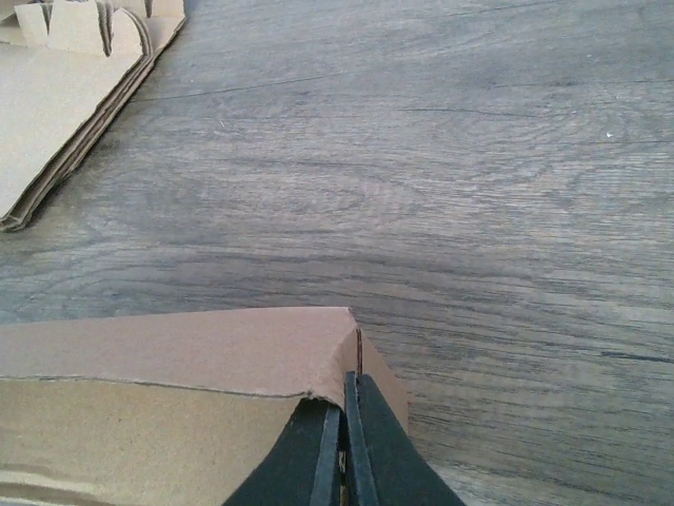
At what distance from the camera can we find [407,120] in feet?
0.85

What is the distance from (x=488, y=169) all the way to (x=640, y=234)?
0.259 ft

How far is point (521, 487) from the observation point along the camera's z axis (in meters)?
0.16

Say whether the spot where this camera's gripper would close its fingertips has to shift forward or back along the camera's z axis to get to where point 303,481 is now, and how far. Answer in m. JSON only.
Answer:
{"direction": "back", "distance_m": 0.041}

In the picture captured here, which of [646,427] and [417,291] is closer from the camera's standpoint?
[646,427]

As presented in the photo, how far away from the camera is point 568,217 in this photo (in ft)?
0.67

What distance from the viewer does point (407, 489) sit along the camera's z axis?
5.2cm

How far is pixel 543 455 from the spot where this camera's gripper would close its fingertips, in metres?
0.12

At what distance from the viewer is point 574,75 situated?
0.783 feet

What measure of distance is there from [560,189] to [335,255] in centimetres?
12.3

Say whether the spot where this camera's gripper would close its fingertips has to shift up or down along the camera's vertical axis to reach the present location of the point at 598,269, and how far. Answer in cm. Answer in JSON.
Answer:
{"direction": "up", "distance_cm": 2.7}

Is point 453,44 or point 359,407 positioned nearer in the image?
point 359,407

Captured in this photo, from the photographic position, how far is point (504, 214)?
213mm

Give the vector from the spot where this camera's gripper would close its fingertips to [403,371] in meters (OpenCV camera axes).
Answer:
(0.031, 0.021, 0.098)

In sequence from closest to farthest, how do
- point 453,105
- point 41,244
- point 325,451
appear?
point 325,451, point 453,105, point 41,244

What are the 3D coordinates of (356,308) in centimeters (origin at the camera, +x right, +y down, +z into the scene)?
(1.1, 2.9, 21.4)

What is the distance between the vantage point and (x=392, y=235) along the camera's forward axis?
0.745 ft

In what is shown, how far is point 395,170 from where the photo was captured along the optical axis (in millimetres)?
245

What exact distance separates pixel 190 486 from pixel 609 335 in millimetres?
195

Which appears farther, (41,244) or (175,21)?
(175,21)

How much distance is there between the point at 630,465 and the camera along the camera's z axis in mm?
155

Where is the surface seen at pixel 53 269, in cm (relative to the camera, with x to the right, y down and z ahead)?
(-20.2, 1.2, 29.2)

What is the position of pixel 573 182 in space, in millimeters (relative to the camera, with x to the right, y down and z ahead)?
(123, -36, 210)

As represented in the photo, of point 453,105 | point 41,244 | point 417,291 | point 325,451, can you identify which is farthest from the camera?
point 41,244

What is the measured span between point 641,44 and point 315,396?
28.0 cm

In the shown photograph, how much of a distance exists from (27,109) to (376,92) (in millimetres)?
315

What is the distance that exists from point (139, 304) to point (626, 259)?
267mm
